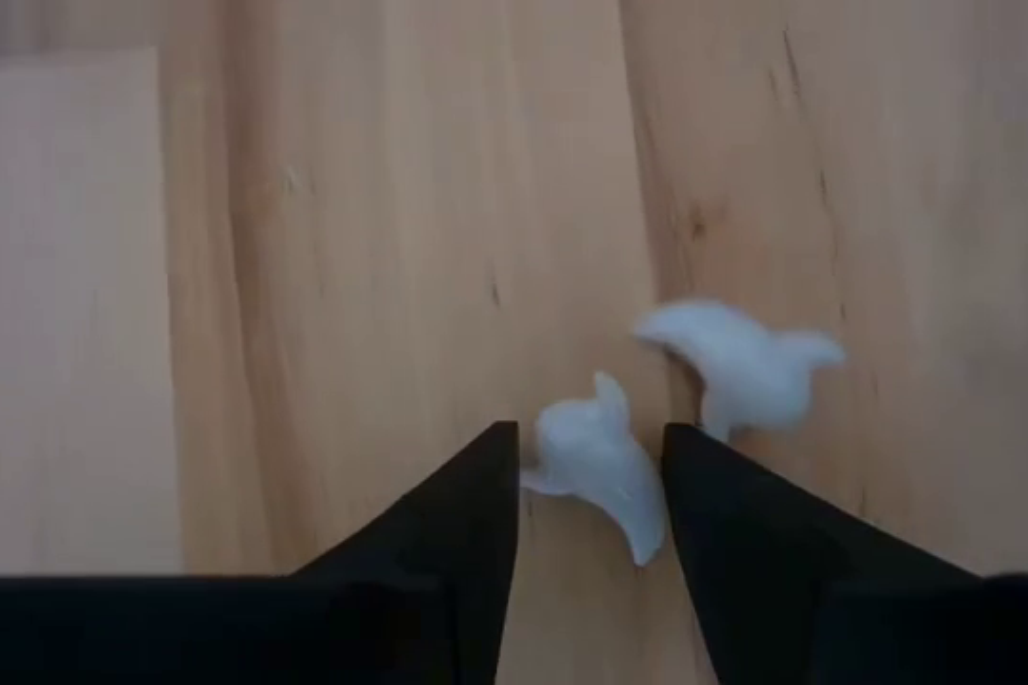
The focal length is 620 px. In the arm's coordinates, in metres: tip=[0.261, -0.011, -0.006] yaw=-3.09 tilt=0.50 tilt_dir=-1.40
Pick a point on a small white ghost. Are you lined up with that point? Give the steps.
Small white ghost: at (594, 465)
Spot straight below the gripper: (604, 455)
Gap right in the image ~ -0.001 m
Gap up in the image ~ -0.002 m
Image right, in the arm's axes = (cos(yaw), sin(yaw)) = (cos(-3.09), sin(-3.09)) = (-0.999, -0.052)
Image up, in the arm's axes = (-sin(yaw), cos(yaw)) = (0.052, -0.999)
Move = gap right * image right + gap up * image up = -0.001 * (-0.999, -0.052) + (-0.002) * (0.052, -0.999) = (0.001, 0.002) m
New position = tip + move = (0.261, -0.011) + (0.001, 0.002) = (0.262, -0.009) m
Distance to move = sqrt(0.001**2 + 0.002**2) = 0.002 m
Lined up (within 0.02 m)? 0.002 < 0.02, so yes
